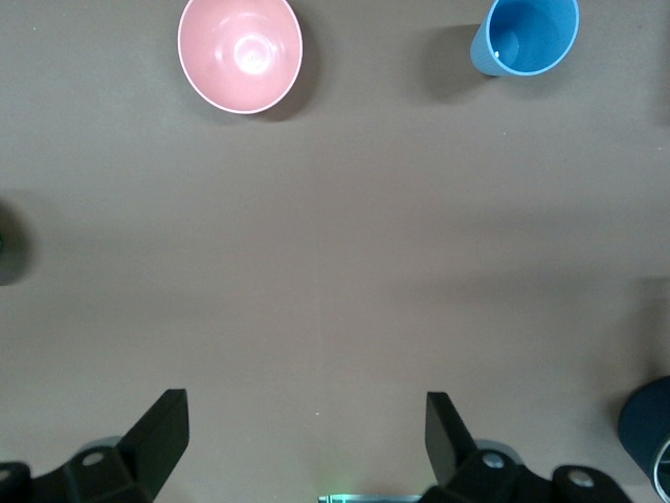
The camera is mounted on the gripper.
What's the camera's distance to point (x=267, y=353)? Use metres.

The camera is 0.593 metres from point (x=267, y=353).

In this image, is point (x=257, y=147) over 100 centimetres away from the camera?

no

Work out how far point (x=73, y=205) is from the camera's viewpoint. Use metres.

About 0.545 metres from the camera.

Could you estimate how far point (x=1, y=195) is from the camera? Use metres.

0.546 metres, roughly.

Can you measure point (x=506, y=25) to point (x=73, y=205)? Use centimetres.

About 58.7 centimetres apart.

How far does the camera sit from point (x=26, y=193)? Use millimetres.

Around 544 millimetres.

